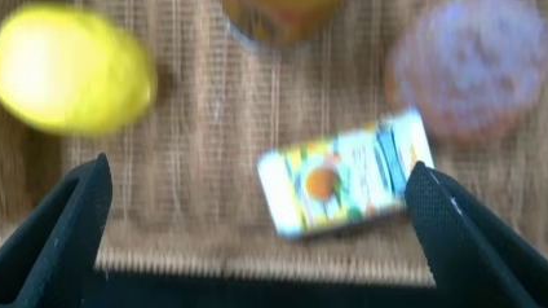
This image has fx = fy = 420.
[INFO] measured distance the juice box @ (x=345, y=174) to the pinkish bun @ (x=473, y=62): 72 mm
